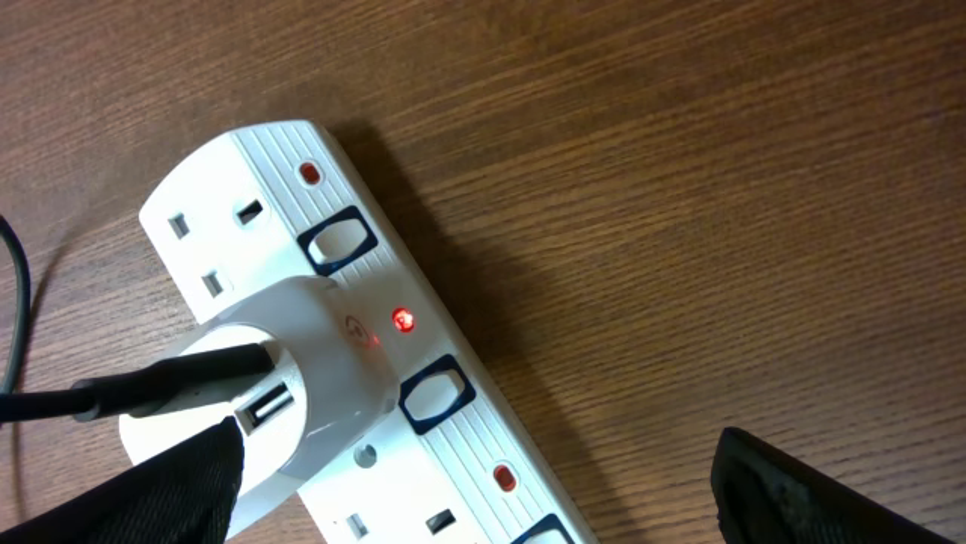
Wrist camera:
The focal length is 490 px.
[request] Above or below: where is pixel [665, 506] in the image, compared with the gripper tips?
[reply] below
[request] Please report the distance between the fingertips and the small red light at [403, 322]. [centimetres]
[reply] 6.1 cm
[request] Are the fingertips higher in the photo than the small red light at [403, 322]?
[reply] no
